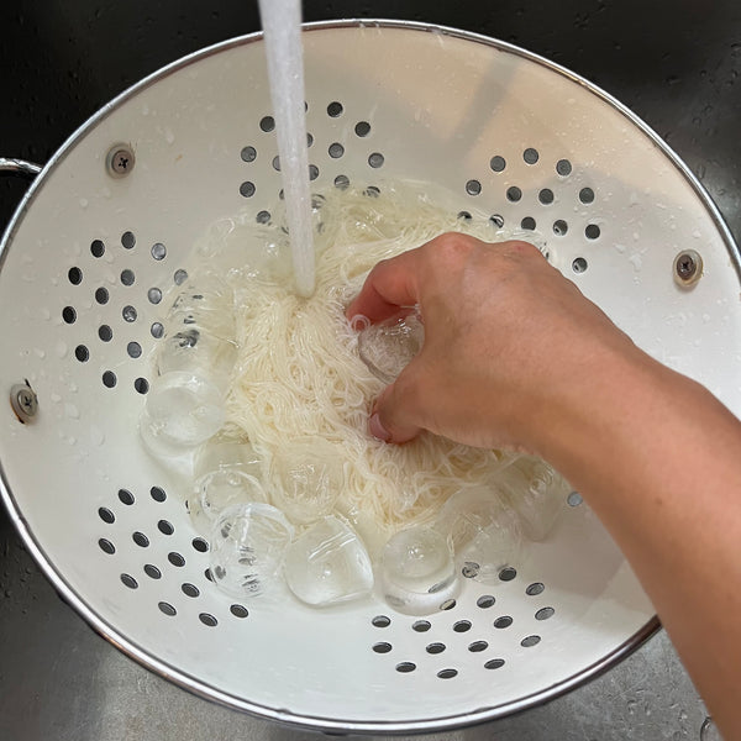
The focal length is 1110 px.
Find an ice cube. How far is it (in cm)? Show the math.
Pixel: (250, 550)
Opposite edges: (236, 597), (262, 504)
Size in the image = √((262 - 236)² + (597 - 504)²) = 97 px
True size ≈ 3.5 cm
Distance = focal length × true size / size in the image = 1110 × 3.5 / 97 = 40.1 cm
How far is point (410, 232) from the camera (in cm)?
47.7
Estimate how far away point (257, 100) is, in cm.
42.9
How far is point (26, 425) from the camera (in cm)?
36.8
